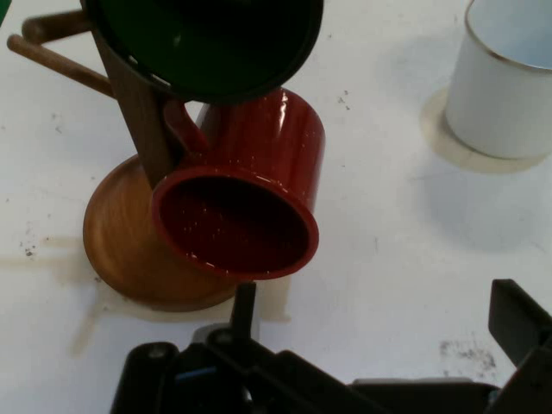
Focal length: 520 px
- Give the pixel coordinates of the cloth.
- Cloth not visible.
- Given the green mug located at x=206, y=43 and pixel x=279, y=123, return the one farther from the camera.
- Pixel x=279, y=123.
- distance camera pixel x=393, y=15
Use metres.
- Approx. 0.555 m.
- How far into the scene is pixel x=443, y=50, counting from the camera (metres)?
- Approx. 0.518 m.
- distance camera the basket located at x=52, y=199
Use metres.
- Not in the image.
